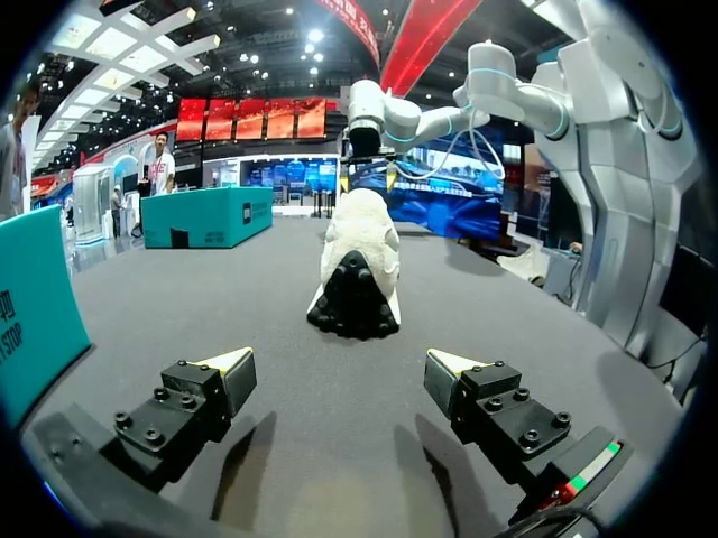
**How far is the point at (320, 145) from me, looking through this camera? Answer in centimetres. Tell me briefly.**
Looking through the camera, the point at (320, 145) is about 499.4 cm away.

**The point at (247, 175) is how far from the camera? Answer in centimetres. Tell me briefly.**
From where the picture was taken, the point at (247, 175) is about 497.3 cm away.

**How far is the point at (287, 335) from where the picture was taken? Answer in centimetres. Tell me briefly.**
The distance between the lens and the point at (287, 335) is 20.4 cm.

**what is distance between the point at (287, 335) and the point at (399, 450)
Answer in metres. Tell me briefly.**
Going straight from the point at (287, 335) to the point at (399, 450) covers 0.140 m.

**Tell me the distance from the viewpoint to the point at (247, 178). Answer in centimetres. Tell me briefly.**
Along the camera's viewing axis, the point at (247, 178) is 499.7 cm out.

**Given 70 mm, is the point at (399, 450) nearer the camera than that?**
No

